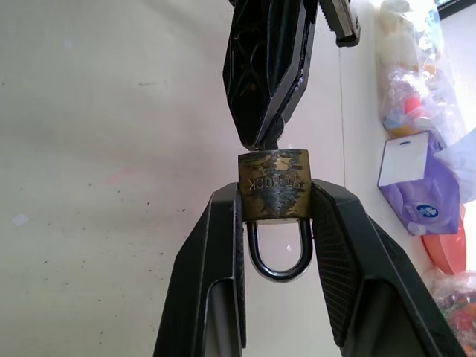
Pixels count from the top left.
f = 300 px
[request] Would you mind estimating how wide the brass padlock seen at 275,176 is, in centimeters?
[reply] The span of the brass padlock seen at 275,176 from edge to edge is 2.3 cm.
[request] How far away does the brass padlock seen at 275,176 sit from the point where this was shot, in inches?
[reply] The camera sees the brass padlock seen at 275,176 at a depth of 3.7 in.
